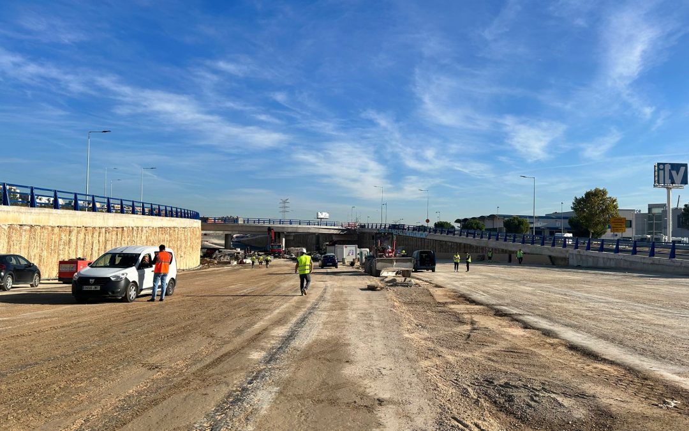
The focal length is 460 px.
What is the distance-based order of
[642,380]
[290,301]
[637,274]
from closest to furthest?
[642,380]
[290,301]
[637,274]

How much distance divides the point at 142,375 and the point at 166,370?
346 millimetres

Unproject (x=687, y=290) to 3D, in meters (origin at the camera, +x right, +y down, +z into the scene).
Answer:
(13.90, 3.05, 18.53)

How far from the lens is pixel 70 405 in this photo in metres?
4.89

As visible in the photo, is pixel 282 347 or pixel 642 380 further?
pixel 282 347

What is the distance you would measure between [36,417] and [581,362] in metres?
7.18

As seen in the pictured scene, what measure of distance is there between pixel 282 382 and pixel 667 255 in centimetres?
3346

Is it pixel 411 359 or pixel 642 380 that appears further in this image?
pixel 411 359

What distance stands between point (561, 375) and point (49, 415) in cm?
621

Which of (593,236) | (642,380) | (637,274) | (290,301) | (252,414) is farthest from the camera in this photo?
(593,236)

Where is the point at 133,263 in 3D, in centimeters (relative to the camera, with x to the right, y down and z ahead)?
(-661, 150, 1428)

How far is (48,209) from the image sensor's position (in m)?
23.4

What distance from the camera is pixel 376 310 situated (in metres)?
13.0

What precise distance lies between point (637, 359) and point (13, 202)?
25.3 metres

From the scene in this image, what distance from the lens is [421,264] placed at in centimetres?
3369

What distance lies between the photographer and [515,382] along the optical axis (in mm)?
5961

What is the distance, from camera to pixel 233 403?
195 inches

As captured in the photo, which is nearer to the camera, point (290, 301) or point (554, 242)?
point (290, 301)

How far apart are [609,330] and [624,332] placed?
1.13 feet

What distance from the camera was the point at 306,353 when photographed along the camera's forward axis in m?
7.41

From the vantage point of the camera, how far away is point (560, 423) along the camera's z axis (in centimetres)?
458

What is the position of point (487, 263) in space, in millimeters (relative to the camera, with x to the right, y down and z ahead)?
(14827, 4953, 47312)

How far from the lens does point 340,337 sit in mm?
8836
